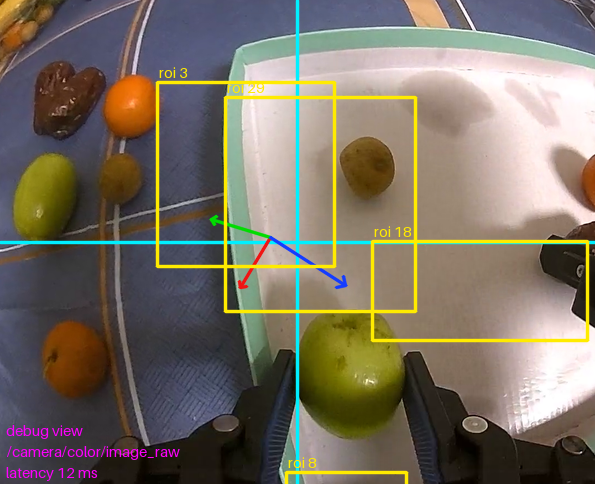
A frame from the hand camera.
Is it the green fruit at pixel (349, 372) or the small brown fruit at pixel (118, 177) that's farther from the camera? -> The small brown fruit
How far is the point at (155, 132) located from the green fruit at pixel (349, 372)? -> 164 mm
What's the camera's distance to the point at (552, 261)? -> 125 mm
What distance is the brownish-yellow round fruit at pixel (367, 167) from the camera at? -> 136 mm
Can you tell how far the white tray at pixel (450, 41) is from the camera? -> 159 mm
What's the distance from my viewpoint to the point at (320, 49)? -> 162 mm
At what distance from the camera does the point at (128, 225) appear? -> 162 mm
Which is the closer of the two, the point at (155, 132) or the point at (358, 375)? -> The point at (358, 375)
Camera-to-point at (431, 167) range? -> 156 mm
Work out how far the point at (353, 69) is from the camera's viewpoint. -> 176 mm
